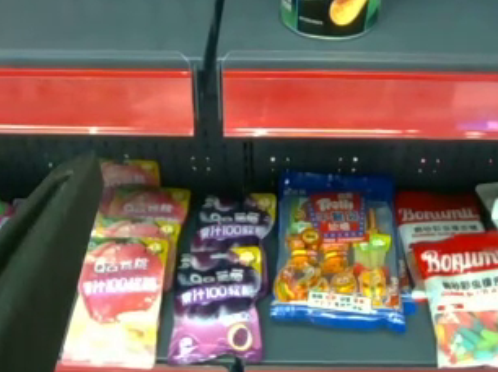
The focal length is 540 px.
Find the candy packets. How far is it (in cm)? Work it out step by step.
Location: (337, 254)
Edge pixels: (280, 246), (397, 255)
Size in pixels = √((397 - 280)² + (255 - 246)²) = 117 px
Real size ≈ 14.7 cm
Distance = focal length · real size / size in pixels = 540 · 14.7 / 117 = 67.8 cm
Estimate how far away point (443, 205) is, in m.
0.742
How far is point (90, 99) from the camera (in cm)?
31.6
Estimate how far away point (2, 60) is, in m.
0.315
